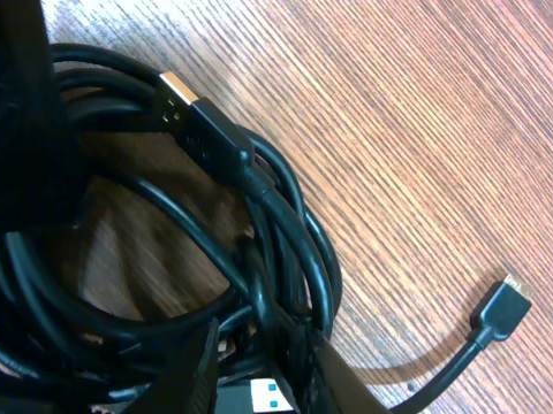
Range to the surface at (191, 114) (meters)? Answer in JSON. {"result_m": 0.108}
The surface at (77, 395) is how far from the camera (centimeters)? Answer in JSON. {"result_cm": 11.8}
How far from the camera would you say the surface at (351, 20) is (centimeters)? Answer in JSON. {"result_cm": 16.1}
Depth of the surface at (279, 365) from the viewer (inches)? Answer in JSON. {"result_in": 4.6}
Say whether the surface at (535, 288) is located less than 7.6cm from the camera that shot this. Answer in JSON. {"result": false}
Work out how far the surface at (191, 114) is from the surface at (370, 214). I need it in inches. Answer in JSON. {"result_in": 3.3}
